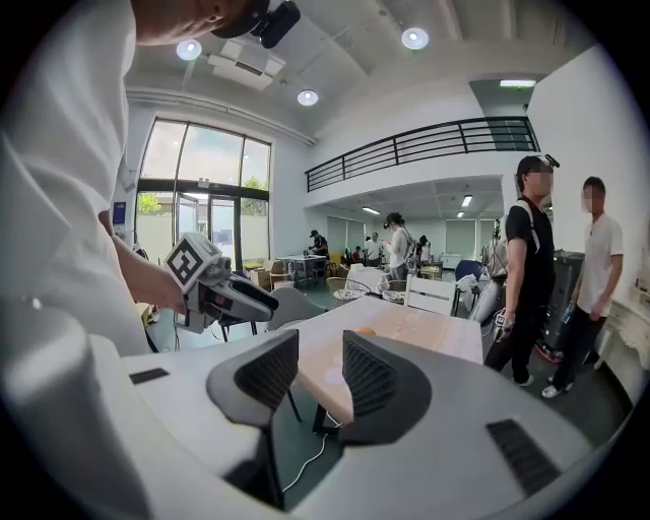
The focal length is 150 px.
If I drew a straight line from point (385,164) to point (402,170), how long would it be? (in m) Leave out the unit.
=> 0.58
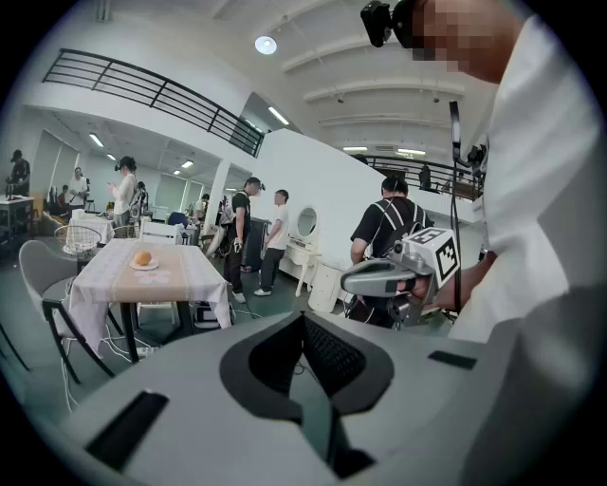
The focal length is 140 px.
If I drew a straight line from point (358,219) to point (268,215), how long would it be? (in m) Leave out the unit.
=> 2.12
